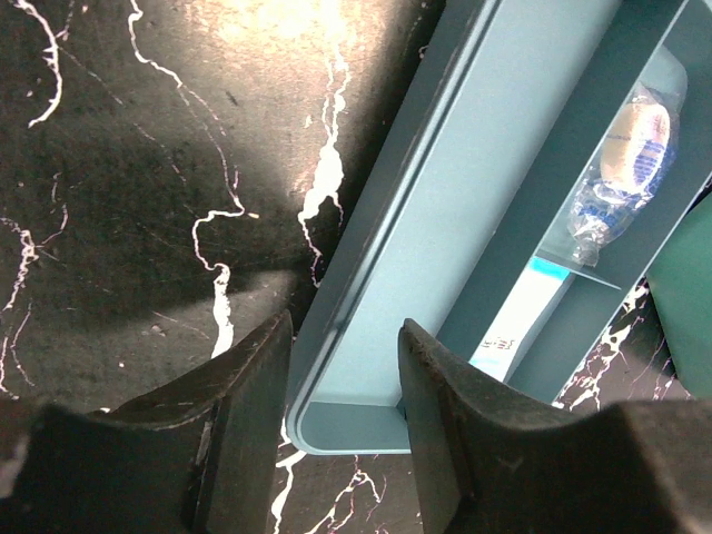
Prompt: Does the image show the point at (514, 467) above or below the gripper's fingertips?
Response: Below

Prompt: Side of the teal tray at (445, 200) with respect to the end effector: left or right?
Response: Right

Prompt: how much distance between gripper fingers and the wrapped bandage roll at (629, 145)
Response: 14.3 cm

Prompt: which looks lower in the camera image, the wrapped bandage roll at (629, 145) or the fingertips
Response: The fingertips

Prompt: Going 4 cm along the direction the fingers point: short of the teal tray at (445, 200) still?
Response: Yep

